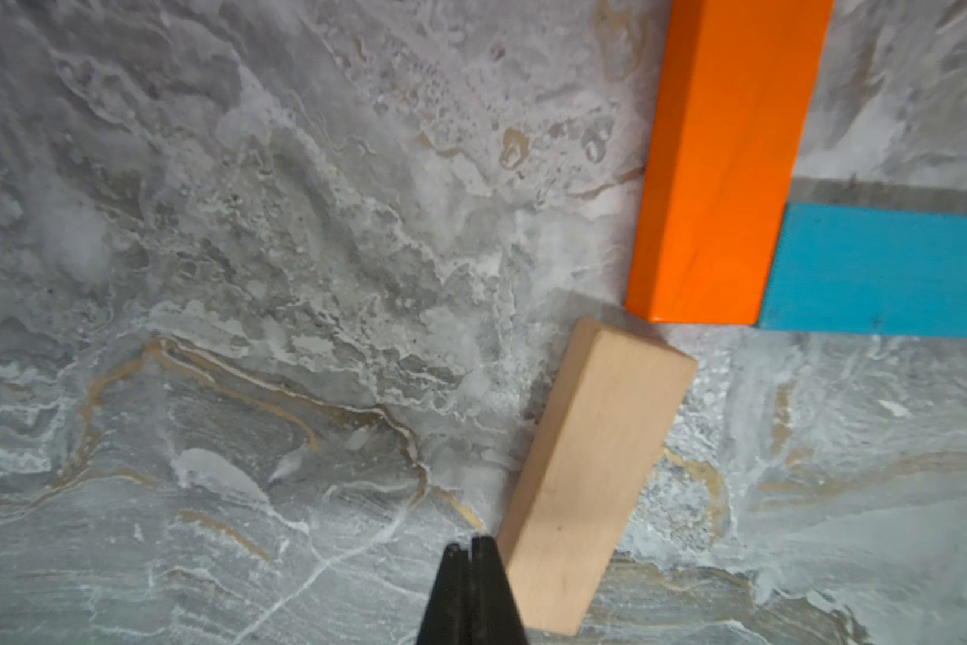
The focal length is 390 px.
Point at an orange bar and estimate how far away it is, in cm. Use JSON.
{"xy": [747, 28], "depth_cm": 7.8}
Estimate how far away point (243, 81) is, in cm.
8.7
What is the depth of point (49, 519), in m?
0.112
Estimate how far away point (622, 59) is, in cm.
9.1
